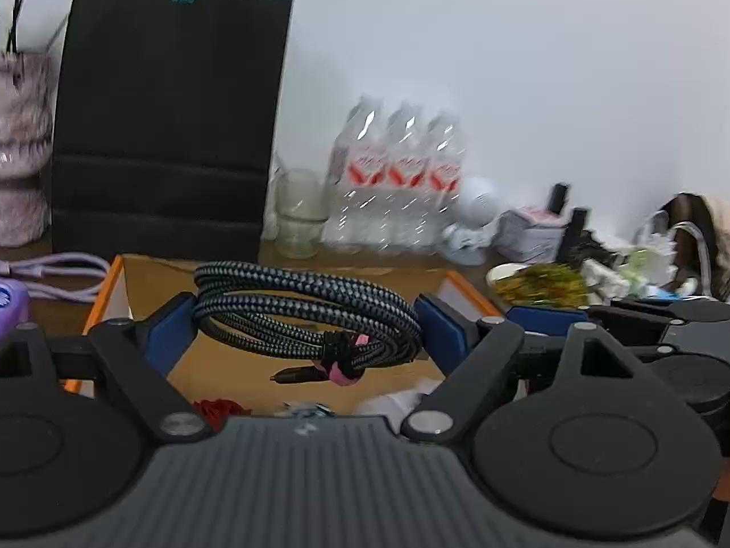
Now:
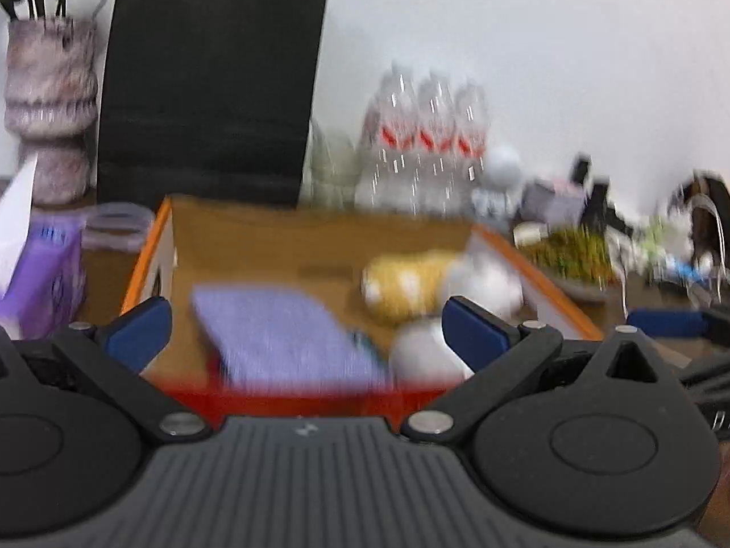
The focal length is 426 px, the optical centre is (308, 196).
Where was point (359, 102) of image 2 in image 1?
[325, 136]
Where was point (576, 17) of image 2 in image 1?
[552, 39]
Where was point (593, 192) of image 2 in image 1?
[572, 220]
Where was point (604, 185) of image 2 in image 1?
[584, 212]
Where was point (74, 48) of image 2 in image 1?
[26, 85]
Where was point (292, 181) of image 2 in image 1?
[253, 224]
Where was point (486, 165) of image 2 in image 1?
[459, 198]
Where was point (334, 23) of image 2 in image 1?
[298, 53]
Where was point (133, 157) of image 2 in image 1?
[88, 201]
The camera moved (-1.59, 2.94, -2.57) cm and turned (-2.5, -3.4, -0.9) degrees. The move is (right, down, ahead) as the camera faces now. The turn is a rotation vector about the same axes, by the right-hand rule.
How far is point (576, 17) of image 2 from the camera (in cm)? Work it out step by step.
In image 1: (552, 39)
Lens distortion: too large to triangulate
Depth ≈ 62.2 cm
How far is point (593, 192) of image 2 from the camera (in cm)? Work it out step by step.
In image 1: (572, 220)
Lens distortion: too large to triangulate
Depth ≈ 66.0 cm
